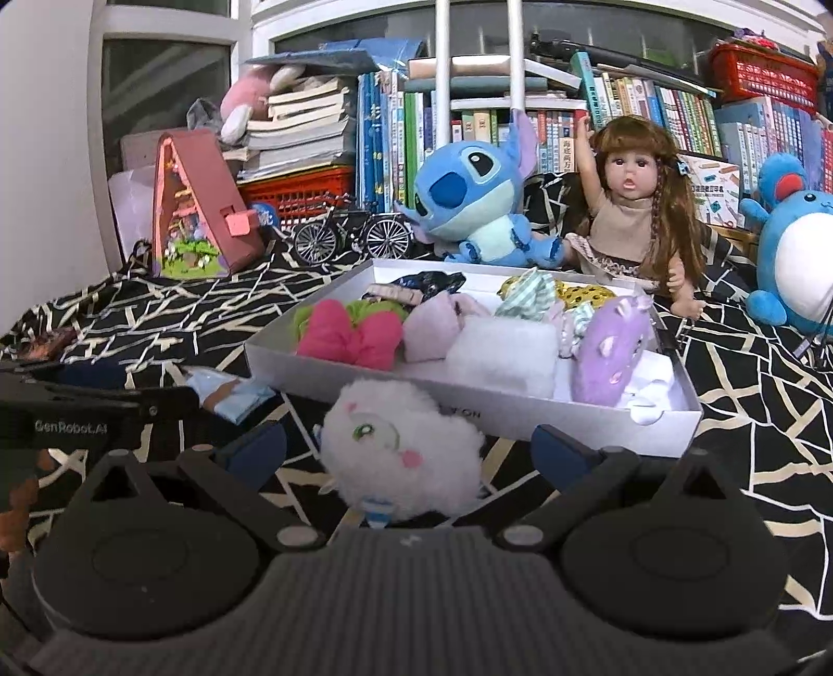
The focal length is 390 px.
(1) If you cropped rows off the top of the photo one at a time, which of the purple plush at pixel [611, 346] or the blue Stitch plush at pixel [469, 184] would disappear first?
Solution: the blue Stitch plush
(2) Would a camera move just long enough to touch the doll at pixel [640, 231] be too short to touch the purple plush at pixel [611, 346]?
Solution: no
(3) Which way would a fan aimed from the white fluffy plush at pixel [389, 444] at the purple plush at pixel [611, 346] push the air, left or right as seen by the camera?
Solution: right
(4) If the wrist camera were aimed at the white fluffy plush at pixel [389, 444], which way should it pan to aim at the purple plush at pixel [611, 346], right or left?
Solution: right
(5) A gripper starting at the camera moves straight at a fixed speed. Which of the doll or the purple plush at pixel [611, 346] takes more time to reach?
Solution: the doll
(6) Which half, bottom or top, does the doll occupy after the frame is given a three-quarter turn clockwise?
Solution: top
